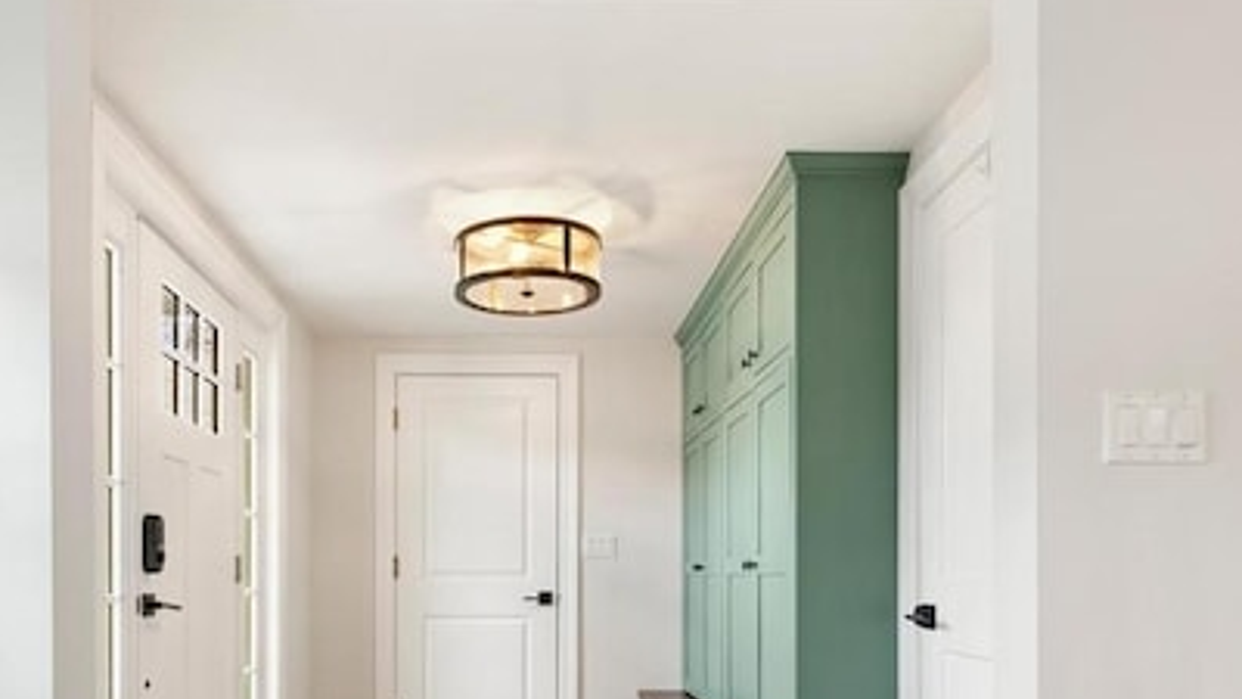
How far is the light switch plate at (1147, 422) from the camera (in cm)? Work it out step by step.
Opposite edges: (1100, 428), (1209, 428)
Real size ≈ 17.3 cm
Size in pixels = 1209 - 1100 = 109 px
Focal length ≈ 1080 px
Distance = focal length · real size / size in pixels = 1080 · 17.3 / 109 = 171.4 cm
